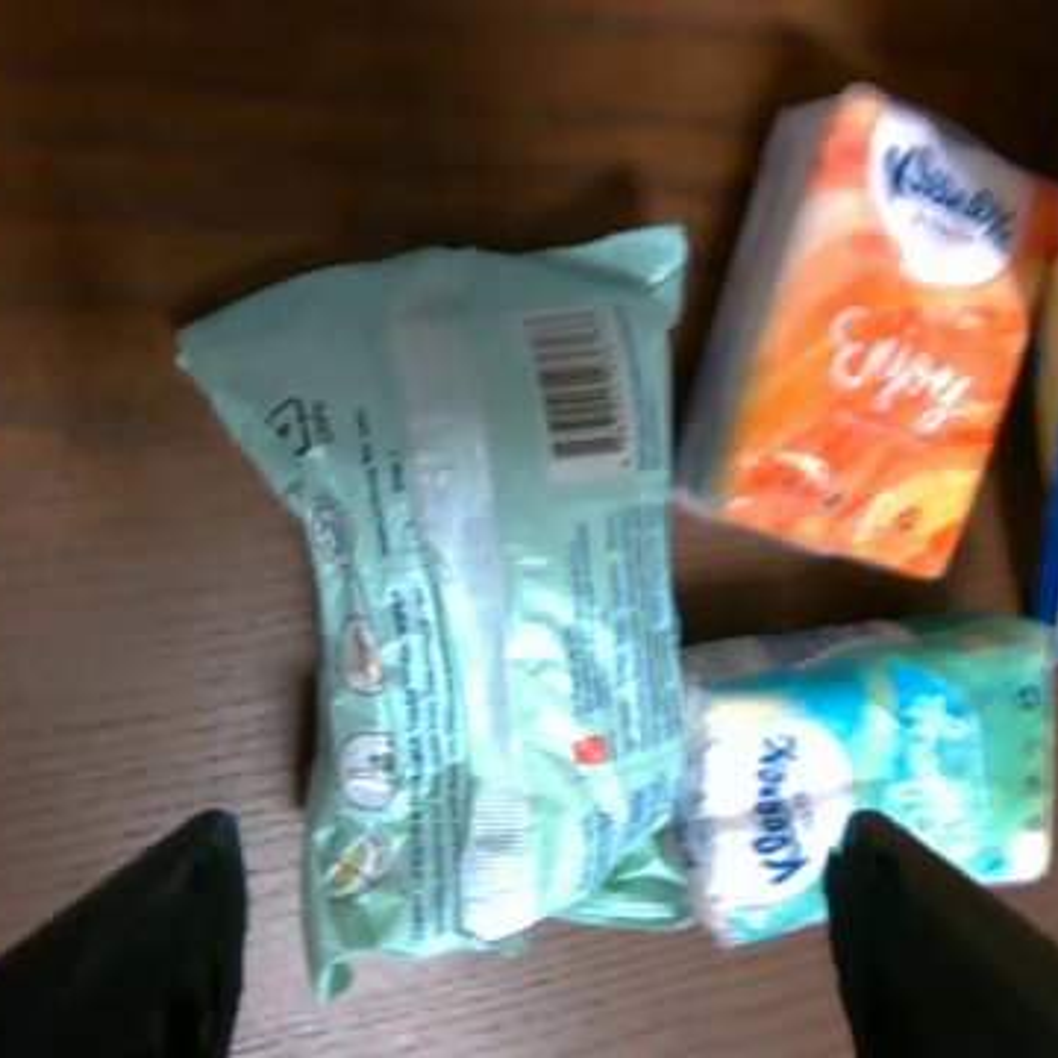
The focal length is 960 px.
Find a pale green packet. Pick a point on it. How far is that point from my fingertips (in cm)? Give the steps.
Where the fingertips would meet: pixel (521, 868), depth ≈ 9.5 cm
Pale green packet: pixel (436, 383), depth ≈ 14.1 cm
Forward = object depth - fingertip depth = 14.1 - 9.5 = 4.6 cm
Right of the fingertips ≈ -1.3 cm
Down from the fingertips ≈ -5.5 cm
Total distance = √(forward² + right² + down²) = √(4.6² + (-1.3)² + (-5.5)²) = 7.3 cm
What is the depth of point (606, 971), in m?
0.201
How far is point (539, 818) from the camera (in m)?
0.154
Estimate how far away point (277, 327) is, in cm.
14.2
